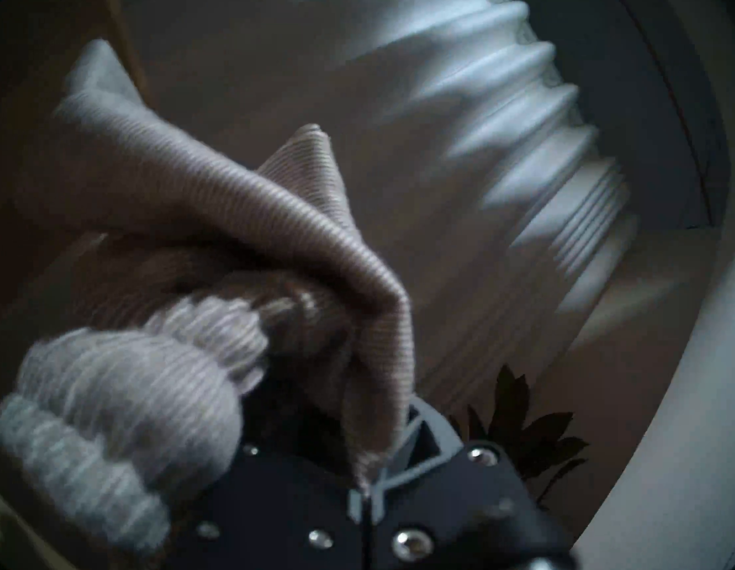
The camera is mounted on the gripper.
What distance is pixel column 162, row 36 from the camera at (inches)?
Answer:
Its depth is about 28.9 in.
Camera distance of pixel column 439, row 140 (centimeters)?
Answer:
It's 108.4 cm away.
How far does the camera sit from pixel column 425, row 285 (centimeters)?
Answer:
Estimated at 101.0 cm.
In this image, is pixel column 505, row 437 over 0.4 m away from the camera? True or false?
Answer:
True.
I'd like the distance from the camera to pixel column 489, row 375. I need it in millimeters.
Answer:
I'd estimate 1087 mm.
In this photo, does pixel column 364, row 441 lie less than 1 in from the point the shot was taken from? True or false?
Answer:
False.
